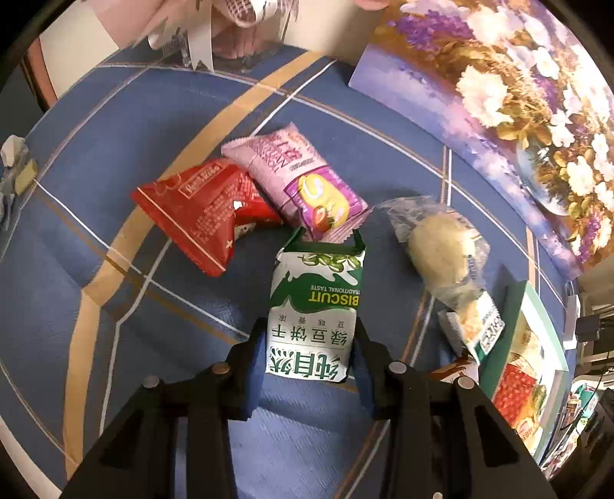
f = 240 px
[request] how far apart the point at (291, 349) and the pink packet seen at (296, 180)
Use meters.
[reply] ~0.094 m
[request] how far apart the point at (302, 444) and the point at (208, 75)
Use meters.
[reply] ~0.376 m
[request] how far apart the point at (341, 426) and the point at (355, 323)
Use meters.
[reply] ~0.092 m
